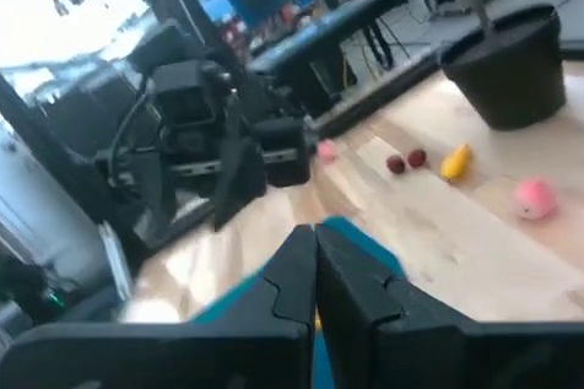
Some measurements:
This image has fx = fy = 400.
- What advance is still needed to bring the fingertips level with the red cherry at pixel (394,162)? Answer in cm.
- About 37.8 cm.
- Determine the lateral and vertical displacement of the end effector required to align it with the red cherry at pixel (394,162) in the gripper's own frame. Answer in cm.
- The gripper should go 13.9 cm to the right and 11.2 cm down.
